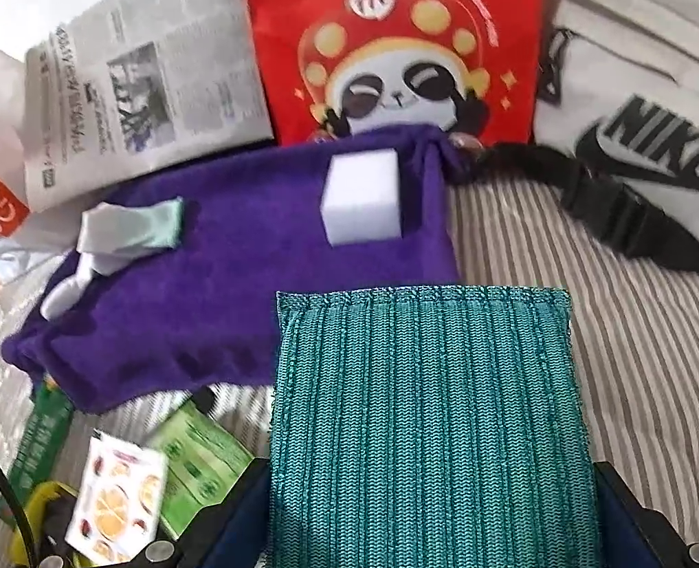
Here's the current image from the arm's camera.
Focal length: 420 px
Of the spot at pixel 373,465 and the spot at pixel 248,362, which lies nearer to the camera? Reply in plain English. Between the spot at pixel 373,465 and the spot at pixel 248,362, the lens is nearest to the spot at pixel 373,465.
More than 20cm between the camera and the spot at pixel 432,170? Yes or no? Yes
depth from camera for the spot at pixel 557,566
Reply in plain English. The z-distance from the camera to the spot at pixel 557,566 is 7.3cm.
Depth to the spot at pixel 524,322, please. Reply in plain English. The camera is separated from the spot at pixel 524,322 by 11.4cm.
Any idea how far the spot at pixel 557,566 is from the spot at pixel 373,465? Reply in plain English. The 3D distance between the spot at pixel 557,566 and the spot at pixel 373,465 comes to 5.2cm.
